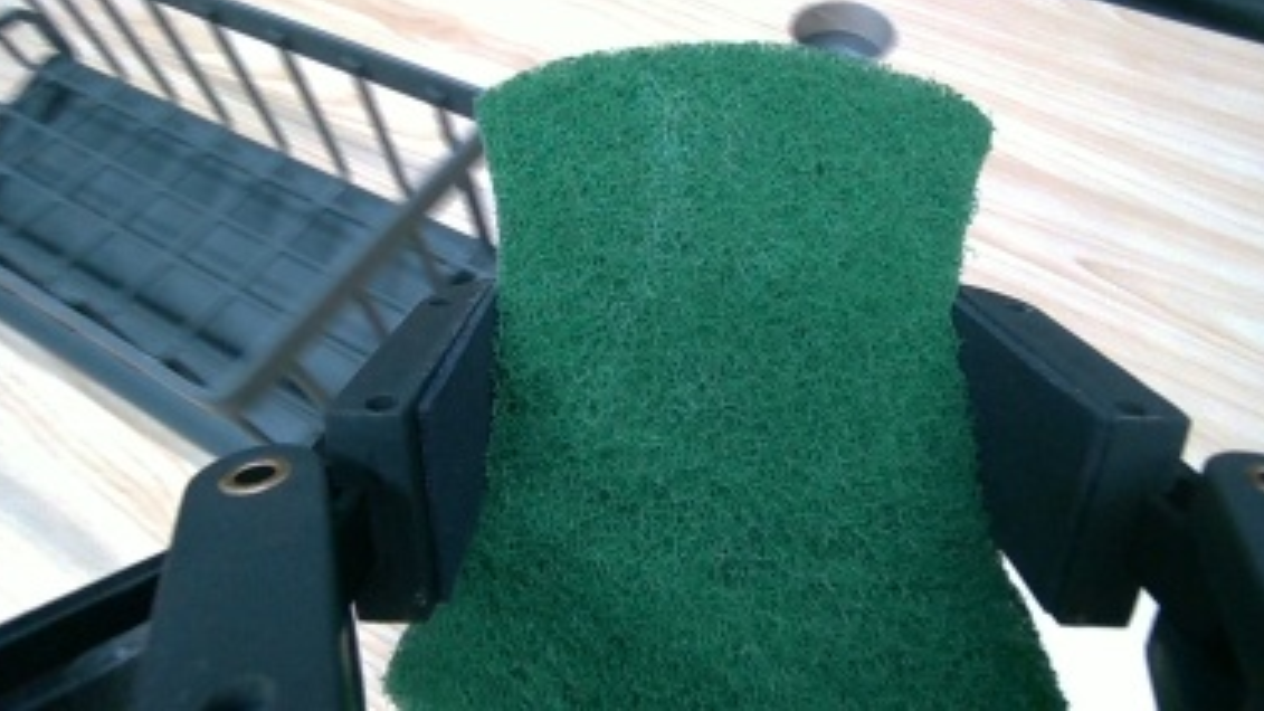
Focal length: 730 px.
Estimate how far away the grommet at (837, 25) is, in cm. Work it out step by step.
Real span: about 5.0 cm
Endpoints: (795, 15), (896, 39)
Span in the image = sqrt((896 - 795)^2 + (39 - 15)^2) = 104 px
Depth = focal length * real span / span in the image = 730 * 5.0 / 104 = 35.1 cm
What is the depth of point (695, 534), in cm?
7.7
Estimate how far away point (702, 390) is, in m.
0.081
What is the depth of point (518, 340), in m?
0.087
